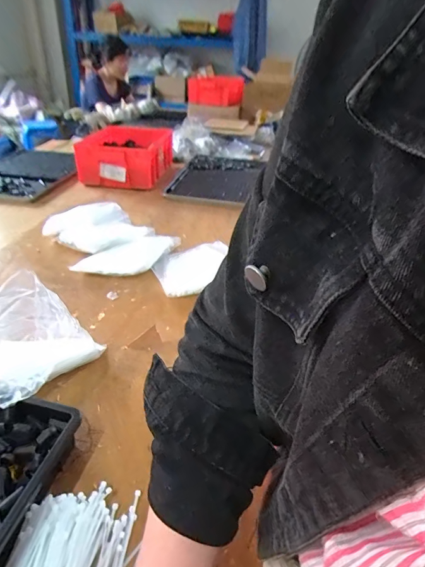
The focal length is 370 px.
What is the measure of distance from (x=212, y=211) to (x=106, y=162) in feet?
1.496

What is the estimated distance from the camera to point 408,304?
5.32 inches

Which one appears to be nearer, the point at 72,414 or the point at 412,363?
the point at 412,363

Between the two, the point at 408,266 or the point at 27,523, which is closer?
the point at 408,266

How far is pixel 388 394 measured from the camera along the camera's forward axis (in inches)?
5.54

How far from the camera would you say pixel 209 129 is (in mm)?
2216

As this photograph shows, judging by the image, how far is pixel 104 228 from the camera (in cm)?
101.8

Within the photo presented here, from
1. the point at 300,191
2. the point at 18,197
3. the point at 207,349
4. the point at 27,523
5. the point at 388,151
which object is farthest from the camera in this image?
the point at 18,197

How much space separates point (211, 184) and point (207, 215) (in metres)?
0.391

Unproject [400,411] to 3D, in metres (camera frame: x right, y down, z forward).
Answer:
(0.070, 0.048, 0.137)

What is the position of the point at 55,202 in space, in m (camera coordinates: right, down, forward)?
(-0.544, -0.278, 1.274)

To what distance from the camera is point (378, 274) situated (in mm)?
143

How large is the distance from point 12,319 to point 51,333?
0.249ft

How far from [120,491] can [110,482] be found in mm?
20

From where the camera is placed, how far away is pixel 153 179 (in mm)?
1563

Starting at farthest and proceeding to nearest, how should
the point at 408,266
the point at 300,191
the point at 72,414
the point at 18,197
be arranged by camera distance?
1. the point at 18,197
2. the point at 72,414
3. the point at 300,191
4. the point at 408,266

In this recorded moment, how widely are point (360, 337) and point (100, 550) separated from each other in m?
0.410

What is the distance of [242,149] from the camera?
199.5 cm

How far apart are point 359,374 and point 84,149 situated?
1521 mm

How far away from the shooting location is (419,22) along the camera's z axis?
15.2cm

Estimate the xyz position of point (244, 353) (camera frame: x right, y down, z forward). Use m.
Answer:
(0.024, 0.053, 0.275)

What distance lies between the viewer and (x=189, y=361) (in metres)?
0.284

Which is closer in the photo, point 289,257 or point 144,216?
point 289,257
